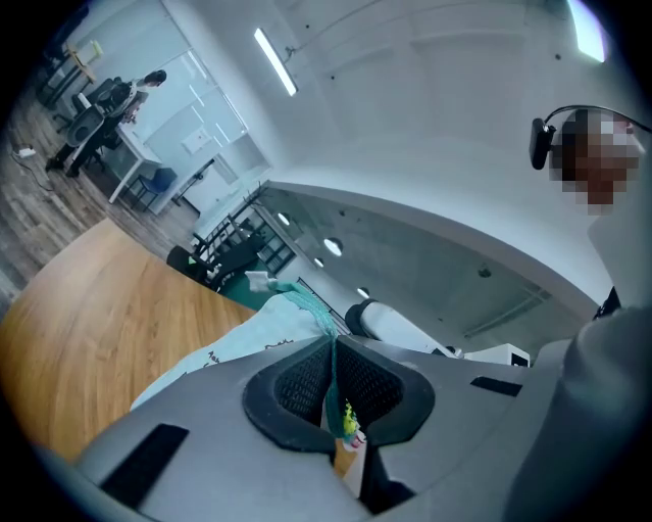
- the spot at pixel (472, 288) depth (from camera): 2.8 metres
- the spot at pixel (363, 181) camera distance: 1.6 metres
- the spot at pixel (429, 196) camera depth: 1.1 metres
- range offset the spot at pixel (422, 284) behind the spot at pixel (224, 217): 1.5 metres
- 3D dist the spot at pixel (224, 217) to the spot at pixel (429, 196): 3.4 metres
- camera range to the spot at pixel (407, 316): 5.9 metres
